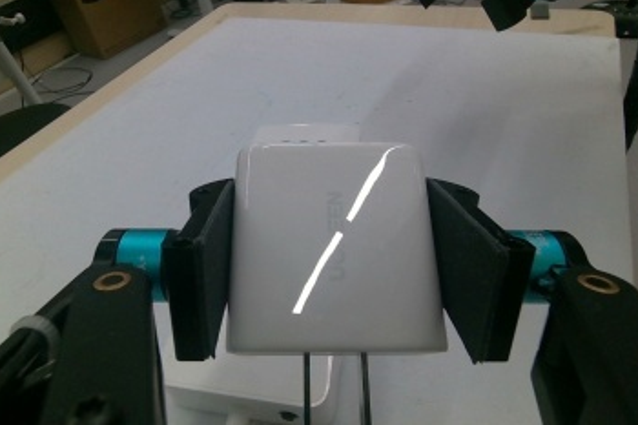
I'm about to grab the white UGREEN charger block seen at (334,285). How wide is it in mm? A rough figure will do.
40mm.
What's the camera's distance to the white UGREEN charger block seen at (334,285) in mm? A rough figure will do.
77mm.
